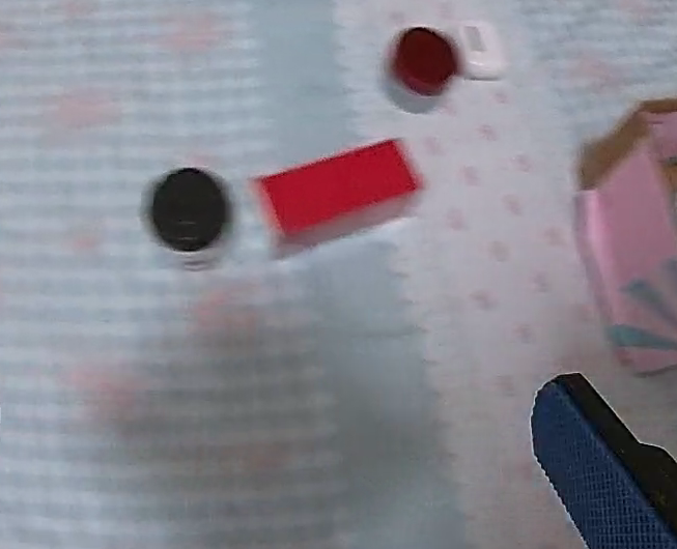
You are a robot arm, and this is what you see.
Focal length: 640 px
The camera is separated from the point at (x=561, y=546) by 14.8 inches.
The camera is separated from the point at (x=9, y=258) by 14.6 inches.
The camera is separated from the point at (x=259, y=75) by 17.7 inches.
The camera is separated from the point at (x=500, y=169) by 18.2 inches.
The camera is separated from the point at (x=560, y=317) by 17.0 inches.
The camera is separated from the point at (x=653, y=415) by 16.5 inches.
